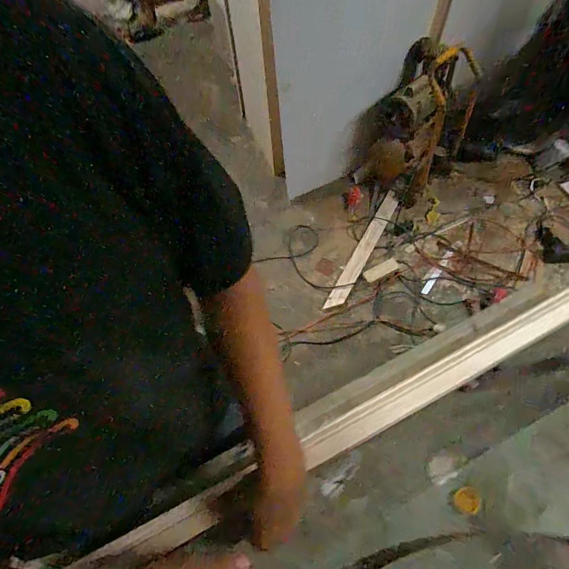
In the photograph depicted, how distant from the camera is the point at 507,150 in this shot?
1918 millimetres

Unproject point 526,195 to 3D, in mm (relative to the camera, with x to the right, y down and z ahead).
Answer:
(1256, -461, 1842)

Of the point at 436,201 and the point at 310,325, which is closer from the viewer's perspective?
the point at 310,325

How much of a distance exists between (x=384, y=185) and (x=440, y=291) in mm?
647

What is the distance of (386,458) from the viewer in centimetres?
51.1

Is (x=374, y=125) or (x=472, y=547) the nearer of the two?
(x=472, y=547)

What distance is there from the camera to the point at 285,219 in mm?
1876

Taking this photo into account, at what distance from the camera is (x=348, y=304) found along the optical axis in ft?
5.239

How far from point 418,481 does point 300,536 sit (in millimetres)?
177

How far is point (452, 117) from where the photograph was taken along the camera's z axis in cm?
159.9

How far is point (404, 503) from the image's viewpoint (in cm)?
48.2

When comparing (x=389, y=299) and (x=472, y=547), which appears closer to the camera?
(x=472, y=547)

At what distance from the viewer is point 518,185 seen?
6.122 ft

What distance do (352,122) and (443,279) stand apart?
2.861 ft

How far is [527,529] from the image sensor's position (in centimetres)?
45.1

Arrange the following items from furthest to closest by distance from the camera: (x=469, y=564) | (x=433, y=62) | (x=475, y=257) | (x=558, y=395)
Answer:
1. (x=475, y=257)
2. (x=433, y=62)
3. (x=558, y=395)
4. (x=469, y=564)

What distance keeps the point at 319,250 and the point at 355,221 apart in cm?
24.1

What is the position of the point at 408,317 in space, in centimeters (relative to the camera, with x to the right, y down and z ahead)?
(54.0, 14.5, 154.3)

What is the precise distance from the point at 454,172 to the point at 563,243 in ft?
1.944

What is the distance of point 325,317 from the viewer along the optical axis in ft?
5.182

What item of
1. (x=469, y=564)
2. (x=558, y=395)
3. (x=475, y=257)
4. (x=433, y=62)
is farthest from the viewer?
(x=475, y=257)

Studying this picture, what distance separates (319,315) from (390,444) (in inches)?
42.18

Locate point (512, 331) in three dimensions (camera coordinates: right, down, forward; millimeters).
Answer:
(348, 72, 542)
